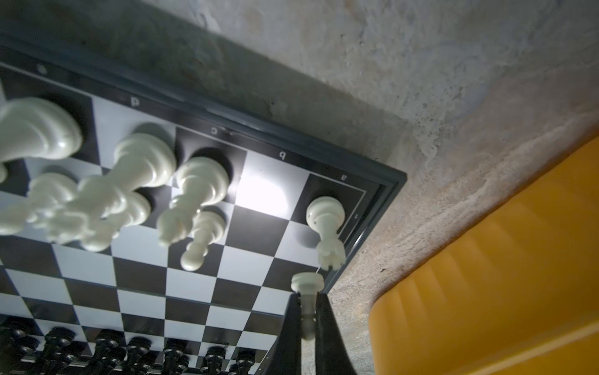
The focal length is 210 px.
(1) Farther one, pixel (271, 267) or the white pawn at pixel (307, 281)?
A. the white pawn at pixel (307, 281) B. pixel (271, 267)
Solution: B
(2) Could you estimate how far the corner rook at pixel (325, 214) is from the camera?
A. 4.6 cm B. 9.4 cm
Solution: B
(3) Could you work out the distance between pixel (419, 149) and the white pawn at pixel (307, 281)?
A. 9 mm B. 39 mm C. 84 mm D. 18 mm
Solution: C
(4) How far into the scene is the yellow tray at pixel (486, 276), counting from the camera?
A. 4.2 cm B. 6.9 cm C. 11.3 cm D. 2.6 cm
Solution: C
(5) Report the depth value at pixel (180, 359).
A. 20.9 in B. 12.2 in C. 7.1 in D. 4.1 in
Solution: C
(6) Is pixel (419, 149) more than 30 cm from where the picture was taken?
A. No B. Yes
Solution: A
